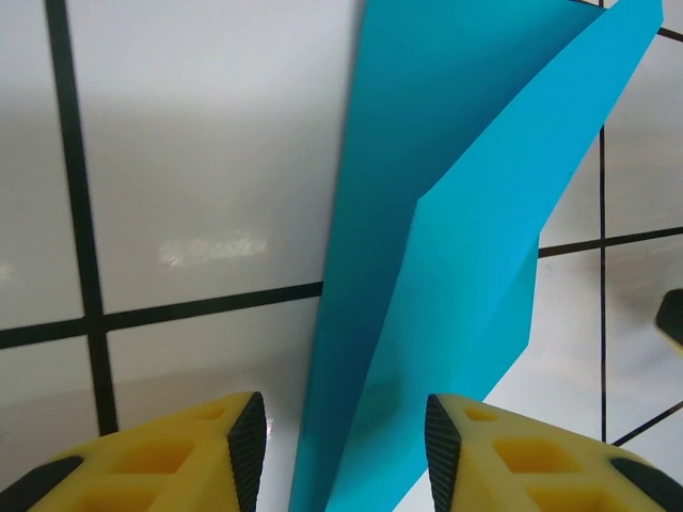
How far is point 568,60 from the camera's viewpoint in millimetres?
105

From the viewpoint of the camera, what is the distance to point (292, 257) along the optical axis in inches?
4.47

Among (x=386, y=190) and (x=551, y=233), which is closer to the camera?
(x=386, y=190)

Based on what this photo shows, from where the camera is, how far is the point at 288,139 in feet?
0.364

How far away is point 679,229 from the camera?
0.228 meters

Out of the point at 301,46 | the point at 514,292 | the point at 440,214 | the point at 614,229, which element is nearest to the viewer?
the point at 440,214

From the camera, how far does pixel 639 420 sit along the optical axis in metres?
0.216

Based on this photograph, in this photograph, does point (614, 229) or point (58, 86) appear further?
point (614, 229)

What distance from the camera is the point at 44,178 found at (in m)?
0.085

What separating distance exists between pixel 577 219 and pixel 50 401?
0.629 feet

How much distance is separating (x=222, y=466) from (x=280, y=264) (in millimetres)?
55

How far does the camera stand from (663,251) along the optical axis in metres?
0.220

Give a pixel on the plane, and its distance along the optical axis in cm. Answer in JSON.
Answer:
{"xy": [459, 213], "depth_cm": 9.3}

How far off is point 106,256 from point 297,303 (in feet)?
0.156

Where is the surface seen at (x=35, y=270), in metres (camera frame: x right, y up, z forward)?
(-0.062, -0.002, 0.085)

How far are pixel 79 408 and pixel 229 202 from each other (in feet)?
0.185

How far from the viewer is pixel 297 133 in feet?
0.368

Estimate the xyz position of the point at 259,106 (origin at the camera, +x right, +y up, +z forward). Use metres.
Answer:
(-0.020, 0.039, 0.107)
